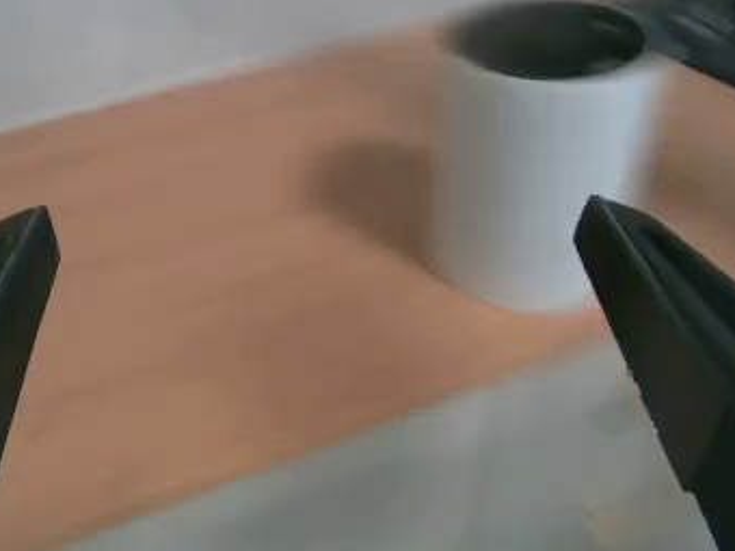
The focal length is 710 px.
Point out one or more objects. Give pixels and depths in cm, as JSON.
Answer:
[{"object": "holder", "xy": [543, 152], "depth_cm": 49.4}]

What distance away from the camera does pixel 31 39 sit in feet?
2.621

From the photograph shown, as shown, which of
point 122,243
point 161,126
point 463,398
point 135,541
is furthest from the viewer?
point 161,126

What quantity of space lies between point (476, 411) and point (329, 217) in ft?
0.762

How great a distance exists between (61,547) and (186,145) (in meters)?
0.480

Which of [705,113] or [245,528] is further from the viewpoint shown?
[705,113]

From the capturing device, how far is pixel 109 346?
546 mm

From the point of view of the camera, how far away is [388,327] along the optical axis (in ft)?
1.855

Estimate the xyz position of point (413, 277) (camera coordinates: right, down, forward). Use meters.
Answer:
(0.036, 0.002, 0.610)

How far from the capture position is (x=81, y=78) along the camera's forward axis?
861 mm

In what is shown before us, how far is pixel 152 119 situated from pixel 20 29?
191 mm

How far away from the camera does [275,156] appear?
2.481ft

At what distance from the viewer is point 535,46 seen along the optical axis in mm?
534

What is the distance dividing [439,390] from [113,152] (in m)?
0.476

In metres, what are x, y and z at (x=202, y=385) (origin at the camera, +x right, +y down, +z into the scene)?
(-0.125, 0.083, 0.519)

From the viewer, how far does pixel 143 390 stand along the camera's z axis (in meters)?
0.514

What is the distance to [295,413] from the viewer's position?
50.1cm

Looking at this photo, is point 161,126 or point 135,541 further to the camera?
point 161,126
